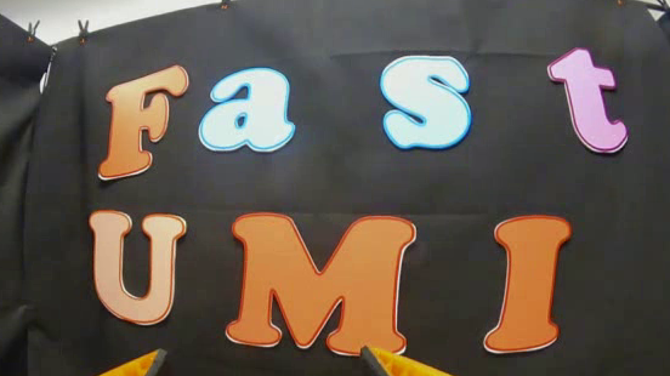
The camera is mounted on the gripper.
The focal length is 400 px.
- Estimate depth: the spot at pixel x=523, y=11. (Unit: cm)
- 80.8 centimetres.
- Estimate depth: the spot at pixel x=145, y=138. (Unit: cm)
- 93.3 centimetres.
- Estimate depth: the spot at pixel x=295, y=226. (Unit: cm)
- 78.6 centimetres.
